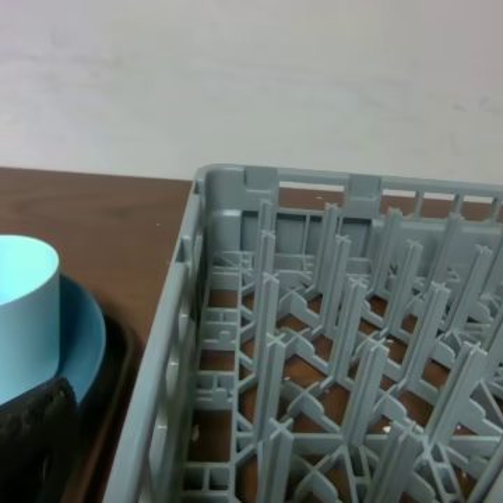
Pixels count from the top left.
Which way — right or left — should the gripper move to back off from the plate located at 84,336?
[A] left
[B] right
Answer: B
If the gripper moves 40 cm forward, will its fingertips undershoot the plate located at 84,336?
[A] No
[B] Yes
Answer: A
